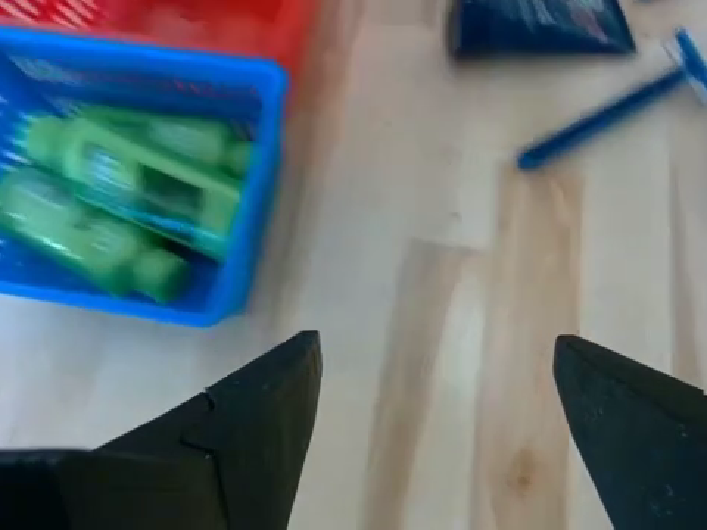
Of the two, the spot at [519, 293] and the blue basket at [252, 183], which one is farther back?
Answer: The spot at [519, 293].
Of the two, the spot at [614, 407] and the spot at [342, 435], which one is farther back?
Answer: The spot at [342, 435].
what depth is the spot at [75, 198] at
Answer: Approximately 0.230 m.
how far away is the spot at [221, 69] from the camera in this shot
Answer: Approximately 0.217 m.
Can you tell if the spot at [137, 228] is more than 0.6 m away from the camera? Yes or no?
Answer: No.
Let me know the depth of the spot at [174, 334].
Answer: Approximately 0.243 m.
